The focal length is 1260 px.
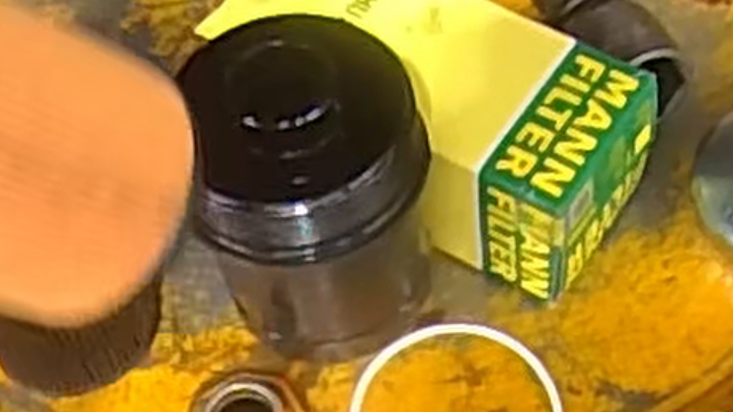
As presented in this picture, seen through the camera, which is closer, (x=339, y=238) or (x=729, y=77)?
(x=339, y=238)

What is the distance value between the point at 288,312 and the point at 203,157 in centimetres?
9.2

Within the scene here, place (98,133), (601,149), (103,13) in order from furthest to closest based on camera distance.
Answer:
(103,13)
(601,149)
(98,133)

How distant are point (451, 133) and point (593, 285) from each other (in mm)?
101

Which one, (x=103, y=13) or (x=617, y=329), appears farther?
(x=103, y=13)

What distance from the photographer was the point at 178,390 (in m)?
0.532

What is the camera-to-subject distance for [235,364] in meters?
0.535

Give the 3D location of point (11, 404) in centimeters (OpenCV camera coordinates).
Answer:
(-14.7, 8.3, 53.8)

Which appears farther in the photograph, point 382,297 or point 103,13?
point 103,13

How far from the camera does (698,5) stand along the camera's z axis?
23.83 inches

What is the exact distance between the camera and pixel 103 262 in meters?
0.309

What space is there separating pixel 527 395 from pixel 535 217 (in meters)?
0.081

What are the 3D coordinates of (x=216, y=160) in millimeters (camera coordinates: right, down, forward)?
(-50, -15, 433)

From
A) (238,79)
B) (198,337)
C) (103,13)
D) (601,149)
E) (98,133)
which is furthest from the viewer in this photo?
(103,13)

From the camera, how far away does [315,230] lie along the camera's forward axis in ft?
1.482

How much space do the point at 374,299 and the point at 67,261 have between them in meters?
0.205

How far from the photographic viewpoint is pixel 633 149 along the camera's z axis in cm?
51.1

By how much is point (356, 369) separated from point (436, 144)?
103 millimetres

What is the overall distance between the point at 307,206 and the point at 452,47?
0.113m

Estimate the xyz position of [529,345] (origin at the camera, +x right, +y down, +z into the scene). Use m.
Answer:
(0.068, 0.059, 0.525)

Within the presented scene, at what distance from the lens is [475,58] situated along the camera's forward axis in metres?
0.510

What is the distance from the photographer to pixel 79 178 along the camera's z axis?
0.973ft

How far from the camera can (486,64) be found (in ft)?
1.667
